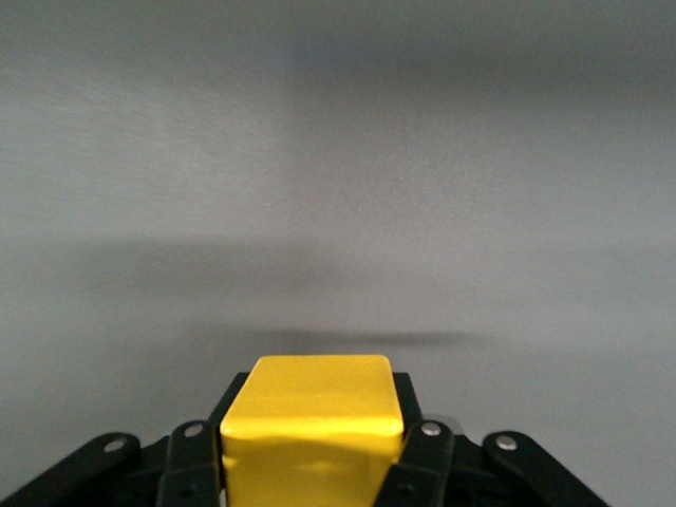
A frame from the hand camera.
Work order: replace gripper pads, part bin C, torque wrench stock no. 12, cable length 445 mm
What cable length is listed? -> 445 mm
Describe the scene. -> A robot gripper with black jointed fingers reaches in from the bottom edge, with a glossy yellow block-like object between them. Behind it is a plain, smooth grey surface with soft shadows. Nothing else stands out in view.
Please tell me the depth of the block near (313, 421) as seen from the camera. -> 10.9cm
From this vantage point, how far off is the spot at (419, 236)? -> 22.6cm
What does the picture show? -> A close view of a black gripper with a shiny yellow block-like object between its fingers, against a plain grey surface.
